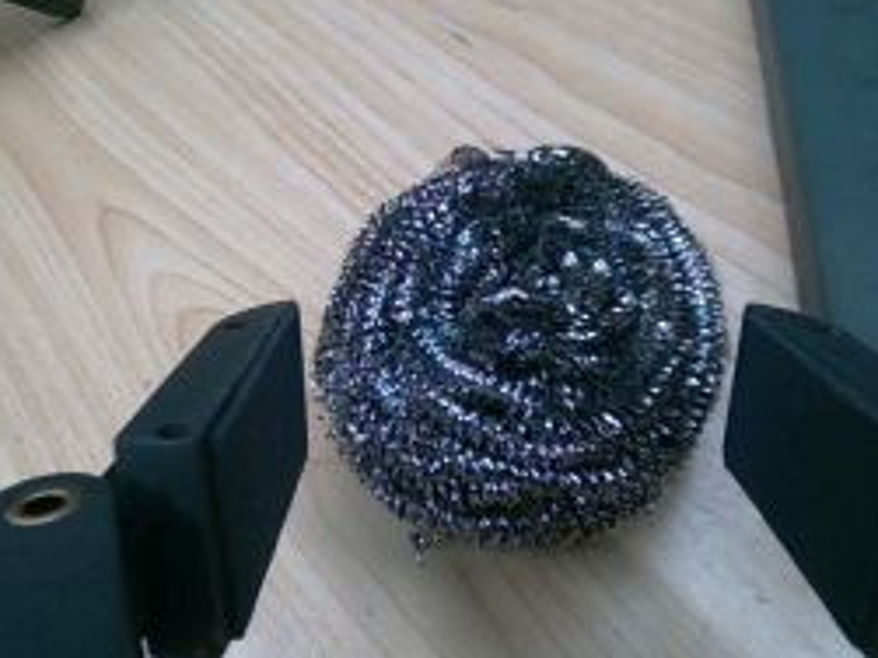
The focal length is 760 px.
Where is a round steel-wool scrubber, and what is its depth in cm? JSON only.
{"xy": [522, 351], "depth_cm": 9.7}
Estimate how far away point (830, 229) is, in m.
0.144
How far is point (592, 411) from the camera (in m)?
0.104
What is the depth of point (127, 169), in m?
0.202
